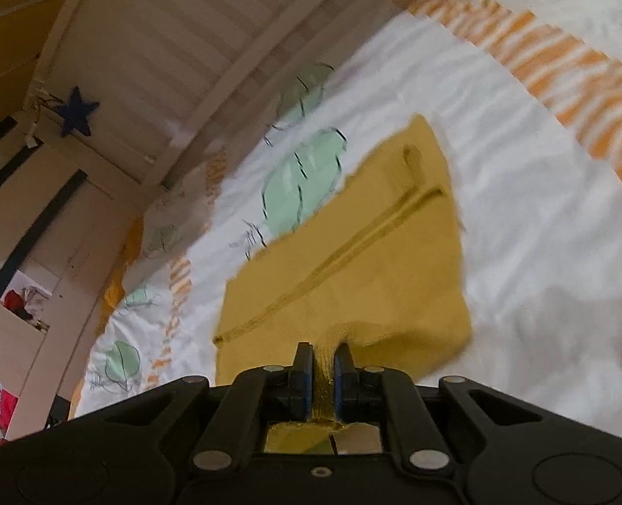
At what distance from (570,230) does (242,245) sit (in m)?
0.616

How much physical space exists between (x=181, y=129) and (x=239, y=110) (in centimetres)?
25.1

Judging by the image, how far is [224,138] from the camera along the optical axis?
52.62 inches

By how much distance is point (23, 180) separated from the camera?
1131 mm

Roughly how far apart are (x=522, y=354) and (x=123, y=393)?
86.1cm

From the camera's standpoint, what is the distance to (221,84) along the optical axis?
1.233 metres

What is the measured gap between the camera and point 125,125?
4.536ft

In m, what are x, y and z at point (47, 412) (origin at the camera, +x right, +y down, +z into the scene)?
(-0.812, 0.473, 0.833)

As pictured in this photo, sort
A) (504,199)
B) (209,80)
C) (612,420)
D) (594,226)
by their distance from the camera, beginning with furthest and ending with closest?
(209,80)
(504,199)
(594,226)
(612,420)

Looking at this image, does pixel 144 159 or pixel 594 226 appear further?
pixel 144 159

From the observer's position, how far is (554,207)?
219 mm

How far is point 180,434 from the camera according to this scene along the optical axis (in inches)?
2.63

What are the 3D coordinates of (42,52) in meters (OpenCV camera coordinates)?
(-1.073, -0.810, 1.010)

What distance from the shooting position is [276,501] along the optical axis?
0.153 ft

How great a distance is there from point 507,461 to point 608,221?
0.684 ft

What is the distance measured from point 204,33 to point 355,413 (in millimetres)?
1390

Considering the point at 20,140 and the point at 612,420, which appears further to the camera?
the point at 20,140

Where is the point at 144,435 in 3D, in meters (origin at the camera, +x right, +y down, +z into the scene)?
(-0.032, 0.035, 0.059)

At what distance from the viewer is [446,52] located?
18.30 inches

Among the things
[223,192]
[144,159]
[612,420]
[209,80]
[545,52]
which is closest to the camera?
[612,420]

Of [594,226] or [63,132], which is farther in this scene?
[63,132]

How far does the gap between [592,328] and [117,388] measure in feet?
3.027

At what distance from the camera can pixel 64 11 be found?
0.916m
